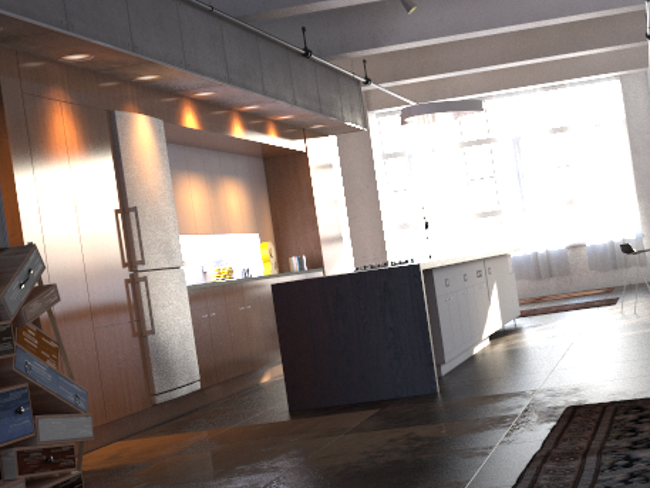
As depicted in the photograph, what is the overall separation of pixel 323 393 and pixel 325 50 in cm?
633

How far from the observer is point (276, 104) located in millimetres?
12768

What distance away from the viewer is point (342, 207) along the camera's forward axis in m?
23.5

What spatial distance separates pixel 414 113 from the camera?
14.8 meters

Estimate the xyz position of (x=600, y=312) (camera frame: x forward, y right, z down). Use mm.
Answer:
(15611, 3474, 861)

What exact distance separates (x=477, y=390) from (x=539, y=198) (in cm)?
1398

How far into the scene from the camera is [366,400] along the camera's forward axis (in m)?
9.34

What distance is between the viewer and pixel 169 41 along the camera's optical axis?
32.7ft

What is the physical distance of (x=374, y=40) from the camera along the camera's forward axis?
48.0ft

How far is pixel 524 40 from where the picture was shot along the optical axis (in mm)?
17048

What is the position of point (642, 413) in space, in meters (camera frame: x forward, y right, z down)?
(6.46, 1.66, 0.89)

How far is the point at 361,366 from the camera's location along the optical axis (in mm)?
9343

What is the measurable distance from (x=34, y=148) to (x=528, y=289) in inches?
595

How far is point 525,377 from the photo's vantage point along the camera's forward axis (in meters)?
9.30

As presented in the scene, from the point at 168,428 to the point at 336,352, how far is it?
138cm

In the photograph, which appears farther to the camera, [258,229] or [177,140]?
[258,229]

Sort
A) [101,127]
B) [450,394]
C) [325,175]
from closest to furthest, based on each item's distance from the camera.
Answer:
[450,394] < [101,127] < [325,175]

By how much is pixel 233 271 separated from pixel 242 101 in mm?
2750

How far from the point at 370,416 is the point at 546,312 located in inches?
363

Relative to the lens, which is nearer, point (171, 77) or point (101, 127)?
point (101, 127)

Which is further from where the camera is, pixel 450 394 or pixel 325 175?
pixel 325 175

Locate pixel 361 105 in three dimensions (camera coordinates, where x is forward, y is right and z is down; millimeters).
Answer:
(16101, 477, -1750)

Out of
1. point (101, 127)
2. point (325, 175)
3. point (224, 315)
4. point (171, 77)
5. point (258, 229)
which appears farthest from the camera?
point (325, 175)
